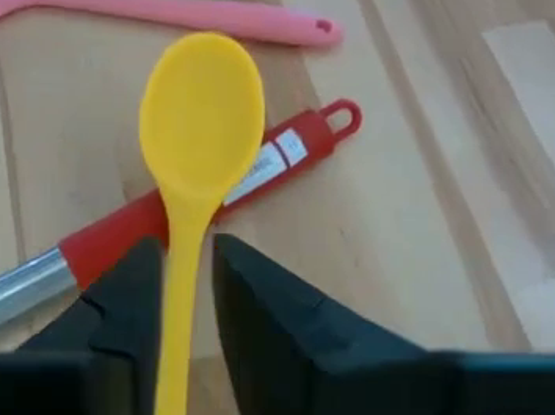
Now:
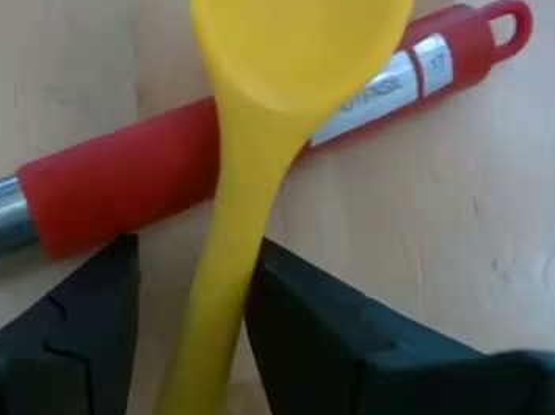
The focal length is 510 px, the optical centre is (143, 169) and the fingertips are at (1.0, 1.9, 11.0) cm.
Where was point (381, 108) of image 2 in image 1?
[265, 177]
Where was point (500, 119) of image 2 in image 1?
[354, 172]
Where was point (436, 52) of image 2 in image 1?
[291, 140]
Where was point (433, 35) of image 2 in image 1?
[287, 130]
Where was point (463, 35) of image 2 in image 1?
[308, 128]
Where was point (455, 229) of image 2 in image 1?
[330, 246]
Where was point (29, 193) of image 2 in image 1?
[66, 255]
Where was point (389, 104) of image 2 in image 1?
[269, 174]
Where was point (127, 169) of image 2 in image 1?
[121, 237]
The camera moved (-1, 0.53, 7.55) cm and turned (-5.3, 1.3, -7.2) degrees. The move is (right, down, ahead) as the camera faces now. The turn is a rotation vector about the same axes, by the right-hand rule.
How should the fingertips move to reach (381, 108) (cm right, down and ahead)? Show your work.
In image 1: (265, 177)
Lens distortion: small
Without the rotation = (265, 177) rotated by (5.3, -1.3, 7.2) degrees = (254, 144)
Parallax in x = 254 - 381 = -127 px
Pixels from centre = 254 - 143 = 111 px
Depth = (focal length * move right - pixels from centre * move ahead) / parallax = (510 * (-1) - 111 * 7.55) / (-127) = (-510 - 838.05) / (-127) = -1348.05 / (-127) = 10.6 cm
Right of the camera = (x - centre x) * depth / focal length = (381 - 143) * 10.6 / 510 = 4.9 cm
Down from the camera = (y - centre y) * depth / focal length = (108 - 169) * 10.6 / 510 = -1.3 cm
Offset = (right, down, depth) - fingertips = (4.9, -1.3, 10.6) - (1.0, 1.9, 11.0) = (3.9, -3.2, -0.4) cm
Between the fingers? no
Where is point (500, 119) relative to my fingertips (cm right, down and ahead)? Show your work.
In image 1: (354, 172)
Lens distortion: small
Without the rotation = (354, 172) rotated by (5.3, -1.3, 7.2) degrees = (342, 151)
Parallax in x = 342 - 500 = -158 px
Pixels from centre = 342 - 143 = 199 px
Depth = (focal length * move right - pixels from centre * move ahead) / parallax = (510 * (-1) - 199 * 7.55) / (-158) = (-510 - 1502.45) / (-158) = -2012.45 / (-158) = 12.7 cm
Right of the camera = (x - centre x) * depth / focal length = (500 - 143) * 12.7 / 510 = 8.9 cm
Down from the camera = (y - centre y) * depth / focal length = (119 - 169) * 12.7 / 510 = -1.2 cm
Offset = (right, down, depth) - fingertips = (8.9, -1.2, 12.7) - (1.0, 1.9, 11.0) = (7.9, -3.1, 1.7) cm
Between the fingers? no
